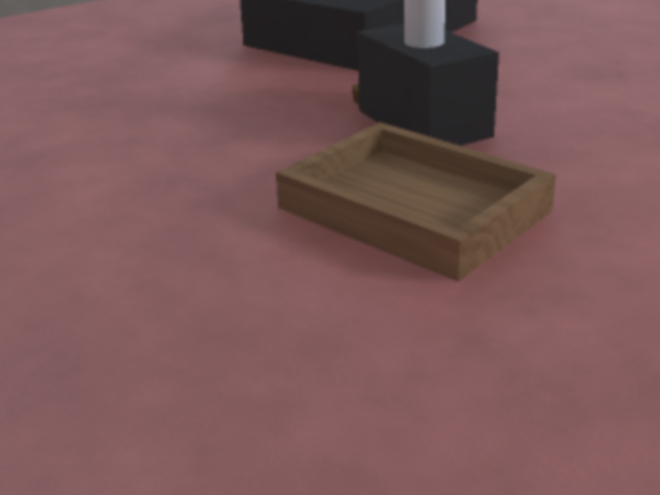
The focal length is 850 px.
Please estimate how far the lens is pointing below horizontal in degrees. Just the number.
30
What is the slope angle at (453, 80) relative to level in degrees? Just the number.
90
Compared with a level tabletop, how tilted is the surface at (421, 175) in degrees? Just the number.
1
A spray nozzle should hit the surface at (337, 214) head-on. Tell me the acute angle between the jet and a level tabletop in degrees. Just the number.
0
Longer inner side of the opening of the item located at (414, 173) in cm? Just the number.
9
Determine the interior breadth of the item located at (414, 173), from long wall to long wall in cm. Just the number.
6
